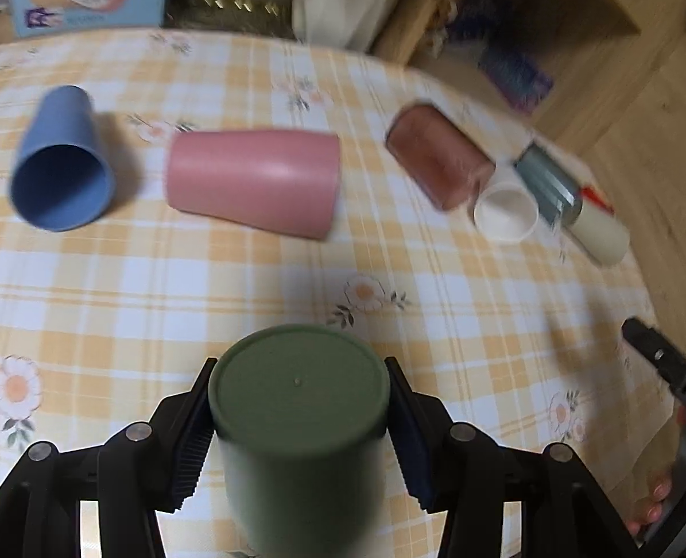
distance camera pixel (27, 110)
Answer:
8.2 in.
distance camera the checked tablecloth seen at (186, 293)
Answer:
8.0 in.
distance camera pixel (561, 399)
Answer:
11.1 in.
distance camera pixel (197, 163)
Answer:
7.4 in.
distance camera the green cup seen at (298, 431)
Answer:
3.3 in.
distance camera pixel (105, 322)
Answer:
6.8 in.
